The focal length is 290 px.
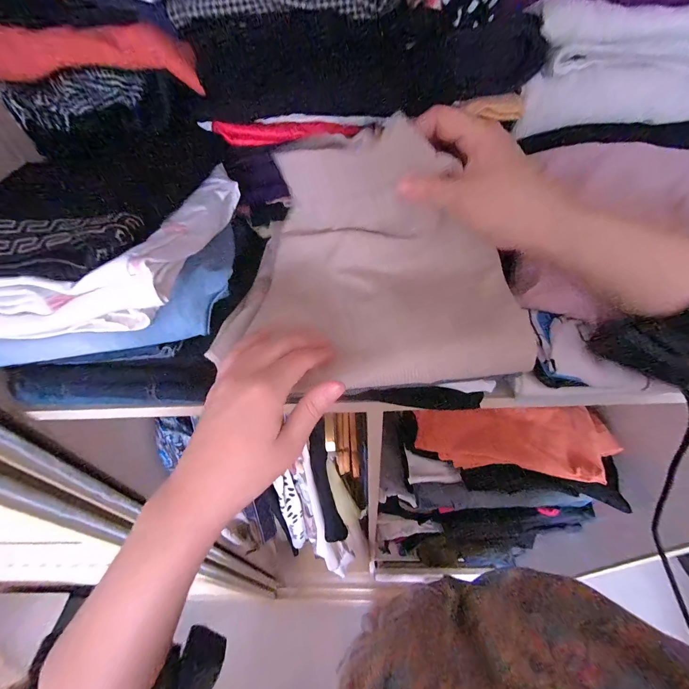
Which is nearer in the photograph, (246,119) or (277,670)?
(246,119)

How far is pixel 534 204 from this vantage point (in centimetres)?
24.1

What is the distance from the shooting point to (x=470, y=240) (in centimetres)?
26.3

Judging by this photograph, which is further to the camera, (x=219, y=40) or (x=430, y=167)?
(x=219, y=40)

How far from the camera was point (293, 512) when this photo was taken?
0.766 meters

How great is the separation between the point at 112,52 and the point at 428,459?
735 mm

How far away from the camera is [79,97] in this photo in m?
0.363

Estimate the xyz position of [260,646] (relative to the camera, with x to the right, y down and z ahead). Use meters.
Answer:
(-0.312, 1.125, 1.089)

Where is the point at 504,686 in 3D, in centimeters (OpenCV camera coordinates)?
(10.7, 22.9, 19.5)

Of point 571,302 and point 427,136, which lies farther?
point 571,302

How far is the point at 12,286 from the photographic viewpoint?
0.234 m

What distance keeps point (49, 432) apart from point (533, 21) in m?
0.775

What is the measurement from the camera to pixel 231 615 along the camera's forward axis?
1.081m

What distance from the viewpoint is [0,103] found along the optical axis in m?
0.367

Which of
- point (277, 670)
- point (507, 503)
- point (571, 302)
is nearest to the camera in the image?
point (571, 302)

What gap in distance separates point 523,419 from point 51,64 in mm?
825

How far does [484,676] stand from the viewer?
20.9 cm

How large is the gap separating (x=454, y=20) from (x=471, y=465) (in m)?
0.610

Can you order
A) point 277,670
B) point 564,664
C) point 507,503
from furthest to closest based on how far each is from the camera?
point 277,670, point 507,503, point 564,664

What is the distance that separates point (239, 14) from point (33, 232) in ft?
0.990

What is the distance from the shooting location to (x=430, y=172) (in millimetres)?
242

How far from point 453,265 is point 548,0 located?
301 millimetres

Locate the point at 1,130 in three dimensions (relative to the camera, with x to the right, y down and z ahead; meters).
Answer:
(-0.437, -0.273, 0.372)
